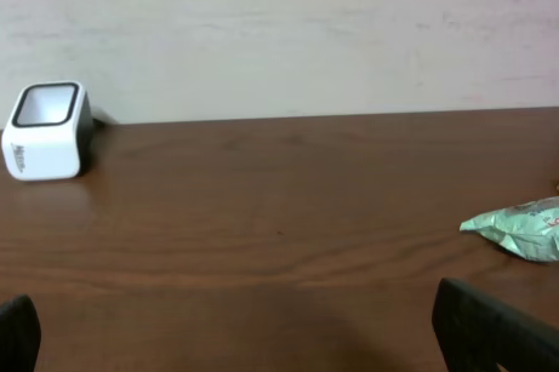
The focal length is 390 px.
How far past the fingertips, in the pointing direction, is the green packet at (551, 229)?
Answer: 7.7 inches
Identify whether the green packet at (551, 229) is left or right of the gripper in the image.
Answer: Right
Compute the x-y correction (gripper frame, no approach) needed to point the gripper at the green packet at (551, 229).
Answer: Right 10.1 inches / down 3.6 inches
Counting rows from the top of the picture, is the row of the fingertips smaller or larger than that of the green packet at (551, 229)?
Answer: Larger
